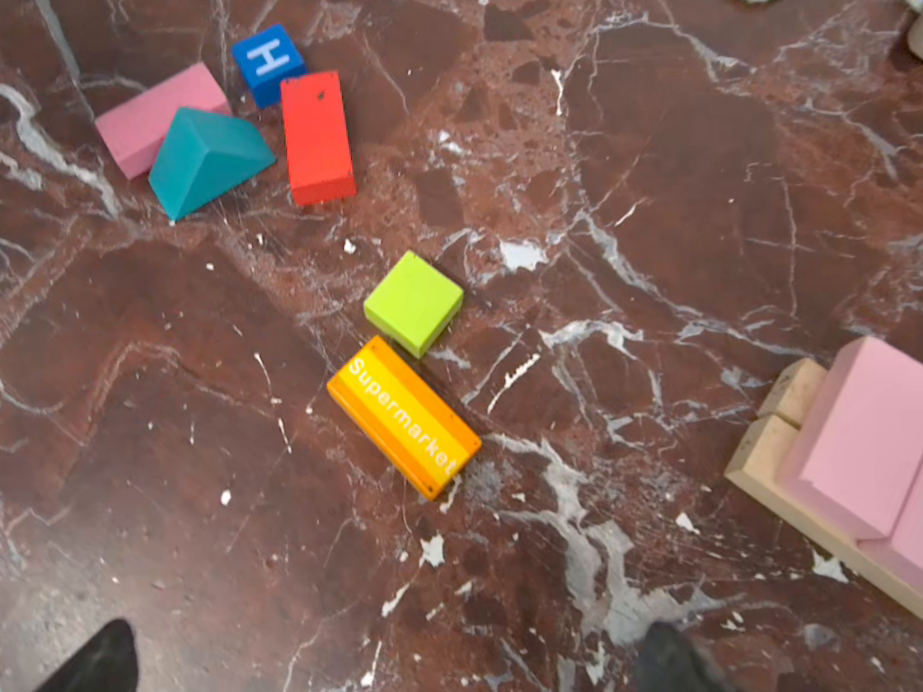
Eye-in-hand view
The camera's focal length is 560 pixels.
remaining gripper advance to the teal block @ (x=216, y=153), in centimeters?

19.6cm forward.

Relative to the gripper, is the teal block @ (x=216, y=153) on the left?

Yes.

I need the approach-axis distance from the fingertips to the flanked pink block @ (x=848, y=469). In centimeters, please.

About 8.2cm, forward only.

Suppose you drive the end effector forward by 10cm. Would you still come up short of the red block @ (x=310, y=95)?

Yes.

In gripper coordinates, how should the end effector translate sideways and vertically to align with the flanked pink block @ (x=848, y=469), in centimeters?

You'd move 15.7cm right and 3.6cm down.

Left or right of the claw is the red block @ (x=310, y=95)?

Left, no doubt.

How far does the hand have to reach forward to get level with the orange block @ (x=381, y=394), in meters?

0.123m ahead.

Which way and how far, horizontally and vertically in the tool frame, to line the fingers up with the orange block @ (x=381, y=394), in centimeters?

Go 0.2cm right and 3.3cm down.

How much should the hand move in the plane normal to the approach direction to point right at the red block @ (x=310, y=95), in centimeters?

The gripper should go 3.1cm left and 5.9cm up.

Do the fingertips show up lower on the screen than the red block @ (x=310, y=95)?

Yes.

